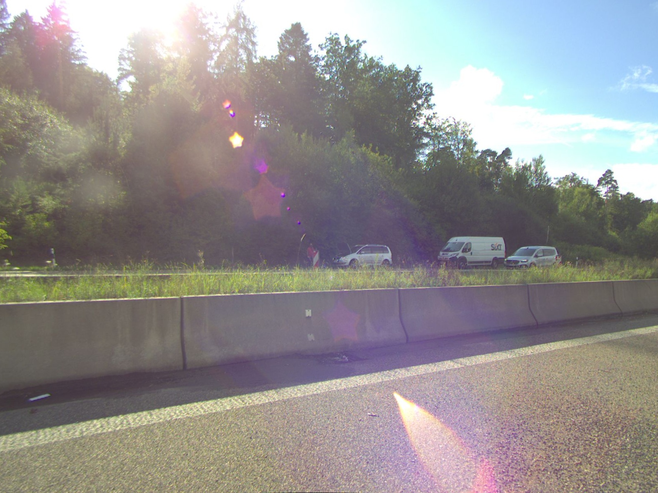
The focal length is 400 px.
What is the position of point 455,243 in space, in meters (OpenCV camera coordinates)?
(10.02, -0.28, 32.44)

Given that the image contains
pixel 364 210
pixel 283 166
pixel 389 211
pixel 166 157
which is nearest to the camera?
pixel 166 157

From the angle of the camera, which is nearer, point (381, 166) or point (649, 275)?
point (649, 275)

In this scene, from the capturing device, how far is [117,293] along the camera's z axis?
4.75 meters

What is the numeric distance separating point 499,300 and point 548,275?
2.20m

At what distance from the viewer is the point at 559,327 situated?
774cm

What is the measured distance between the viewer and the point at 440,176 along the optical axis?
128ft

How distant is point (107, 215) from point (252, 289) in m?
22.3

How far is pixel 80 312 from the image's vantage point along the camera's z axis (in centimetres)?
431

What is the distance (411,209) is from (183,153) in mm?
18205

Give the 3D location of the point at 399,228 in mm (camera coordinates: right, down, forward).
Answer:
(6004, -1514, 34880)

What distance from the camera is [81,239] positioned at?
2296 cm

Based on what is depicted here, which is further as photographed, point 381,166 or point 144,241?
point 381,166

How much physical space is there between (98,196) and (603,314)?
2692 cm

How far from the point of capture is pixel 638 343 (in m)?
6.71

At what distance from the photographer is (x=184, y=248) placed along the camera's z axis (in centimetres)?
2579

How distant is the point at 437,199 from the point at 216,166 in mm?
20069

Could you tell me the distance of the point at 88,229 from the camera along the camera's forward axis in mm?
23193

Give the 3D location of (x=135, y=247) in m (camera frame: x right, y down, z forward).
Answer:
(-11.77, 0.02, 24.18)

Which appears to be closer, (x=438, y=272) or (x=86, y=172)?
(x=438, y=272)

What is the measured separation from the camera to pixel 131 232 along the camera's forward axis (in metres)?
25.3

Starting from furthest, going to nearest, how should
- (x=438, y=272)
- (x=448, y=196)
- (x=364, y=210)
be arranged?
(x=448, y=196), (x=364, y=210), (x=438, y=272)

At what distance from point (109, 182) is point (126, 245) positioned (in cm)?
390
